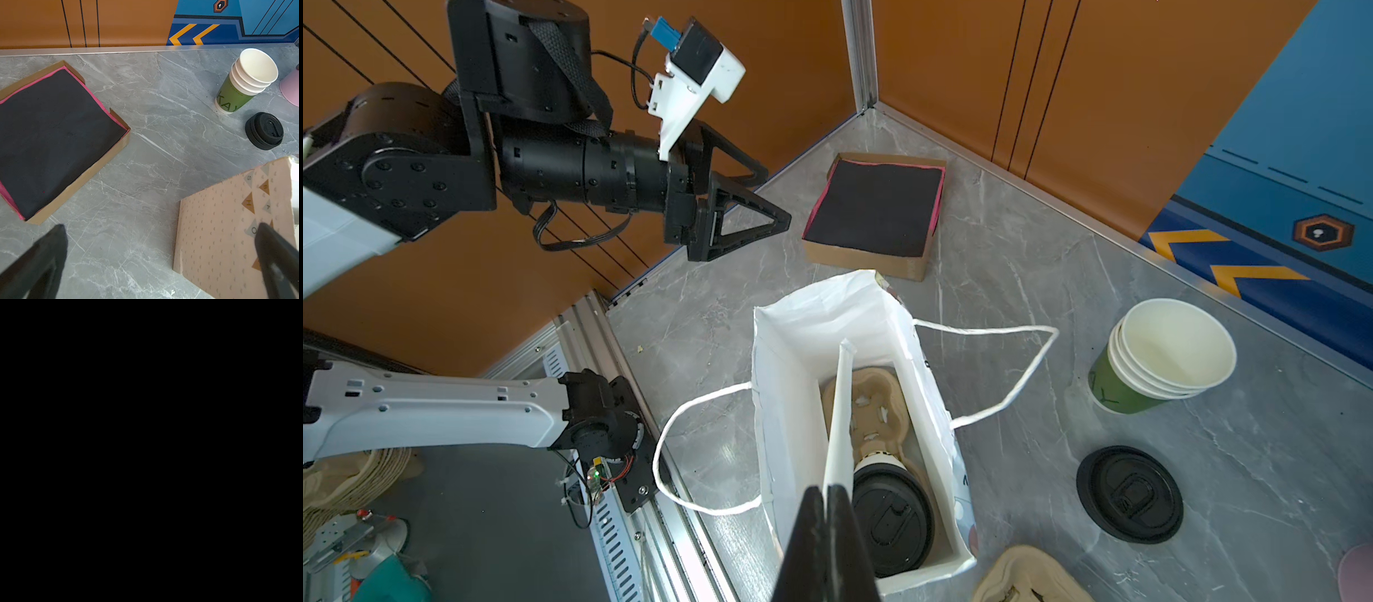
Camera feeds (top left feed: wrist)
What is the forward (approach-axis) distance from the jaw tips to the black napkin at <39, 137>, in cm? 22.8 centimetres
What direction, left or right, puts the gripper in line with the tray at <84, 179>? left
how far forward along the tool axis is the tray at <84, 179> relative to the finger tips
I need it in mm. 195 millimetres
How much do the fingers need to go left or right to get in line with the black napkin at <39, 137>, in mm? 213 millimetres to the left
